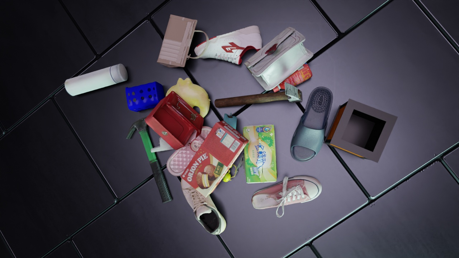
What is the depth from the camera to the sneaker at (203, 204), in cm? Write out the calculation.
Opposite edges: (181, 179), (218, 234)
Physical size across the line of sight ≈ 22.9 cm
Size in the image = √((218 − 181)² + (234 − 179)²) = 66 px
Focal length ≈ 330 px
Depth = focal length × physical size ÷ size in the image = 330 × 22.9 ÷ 66 = 114.5 cm
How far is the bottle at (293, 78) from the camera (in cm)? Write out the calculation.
Opposite edges: (275, 92), (308, 65)
Physical size across the line of sight ≈ 14.5 cm
Size in the image = √((308 − 275)² + (92 − 65)²) = 43 px
Depth = focal length × physical size ÷ size in the image = 330 × 14.5 ÷ 43 = 111.3 cm
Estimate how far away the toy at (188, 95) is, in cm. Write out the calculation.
Opposite edges: (169, 88), (208, 111)
Physical size across the line of sight ≈ 16.3 cm
Size in the image = √((208 − 169)² + (111 − 88)²) = 45 px
Depth = focal length × physical size ÷ size in the image = 330 × 16.3 ÷ 45 = 119.5 cm
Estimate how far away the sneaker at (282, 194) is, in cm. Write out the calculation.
Opposite edges: (256, 209), (315, 178)
Physical size across the line of sight ≈ 22.0 cm
Size in the image = √((315 − 256)² + (209 − 178)²) = 67 px
Depth = focal length × physical size ÷ size in the image = 330 × 22.0 ÷ 67 = 108.4 cm
